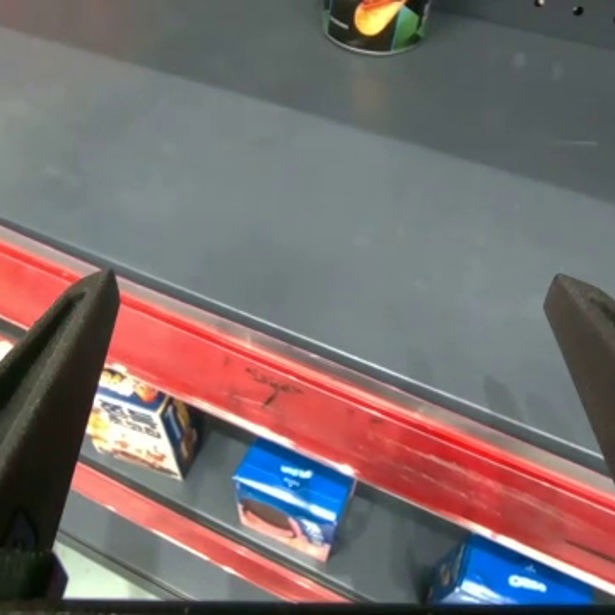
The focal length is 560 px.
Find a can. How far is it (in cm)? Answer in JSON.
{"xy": [376, 26], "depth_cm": 38.2}
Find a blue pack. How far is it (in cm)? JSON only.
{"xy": [292, 489], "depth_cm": 45.7}
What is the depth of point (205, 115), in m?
0.35
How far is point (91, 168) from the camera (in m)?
0.31
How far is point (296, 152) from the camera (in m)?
0.33
